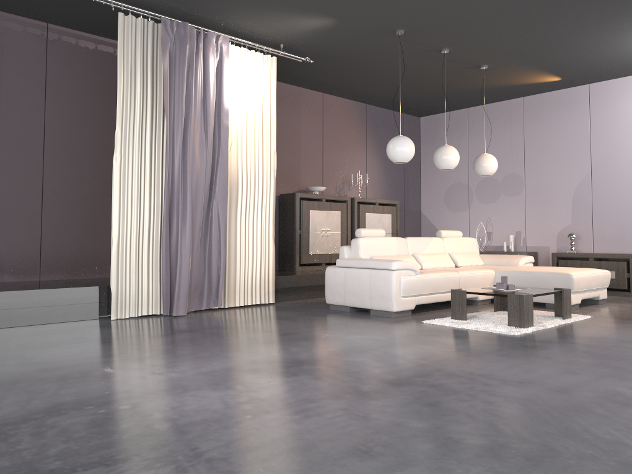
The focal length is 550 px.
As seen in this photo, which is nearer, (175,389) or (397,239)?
(175,389)

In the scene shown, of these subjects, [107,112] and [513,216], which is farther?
[513,216]

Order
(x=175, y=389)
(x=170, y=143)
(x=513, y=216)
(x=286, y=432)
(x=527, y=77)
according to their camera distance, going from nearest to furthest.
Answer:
(x=286, y=432) → (x=175, y=389) → (x=170, y=143) → (x=527, y=77) → (x=513, y=216)

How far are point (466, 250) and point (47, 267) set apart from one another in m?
4.96

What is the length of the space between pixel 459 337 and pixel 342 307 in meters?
1.71

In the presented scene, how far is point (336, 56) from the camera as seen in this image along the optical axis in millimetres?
6686

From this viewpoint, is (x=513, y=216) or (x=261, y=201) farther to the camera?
(x=513, y=216)

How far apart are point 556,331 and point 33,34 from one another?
574cm

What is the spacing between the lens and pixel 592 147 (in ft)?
25.8

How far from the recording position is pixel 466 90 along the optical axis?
27.1 ft

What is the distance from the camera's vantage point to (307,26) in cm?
576

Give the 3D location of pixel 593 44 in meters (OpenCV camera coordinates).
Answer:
(3.22, -2.23, 6.25)

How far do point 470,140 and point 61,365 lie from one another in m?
7.73

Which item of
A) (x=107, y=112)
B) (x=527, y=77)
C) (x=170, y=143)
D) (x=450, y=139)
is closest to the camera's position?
(x=170, y=143)

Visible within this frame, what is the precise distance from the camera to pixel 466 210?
369 inches

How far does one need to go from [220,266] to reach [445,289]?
232 centimetres

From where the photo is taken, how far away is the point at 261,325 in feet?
15.4

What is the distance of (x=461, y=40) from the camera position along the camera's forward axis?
615 centimetres

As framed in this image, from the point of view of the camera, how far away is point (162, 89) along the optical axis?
5296mm

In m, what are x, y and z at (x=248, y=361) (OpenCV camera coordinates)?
(-0.40, 0.74, 3.33)

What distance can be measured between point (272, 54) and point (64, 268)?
11.3 feet

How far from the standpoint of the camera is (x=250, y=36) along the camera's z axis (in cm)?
605

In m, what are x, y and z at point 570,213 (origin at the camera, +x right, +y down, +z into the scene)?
(3.76, -0.35, 8.08)
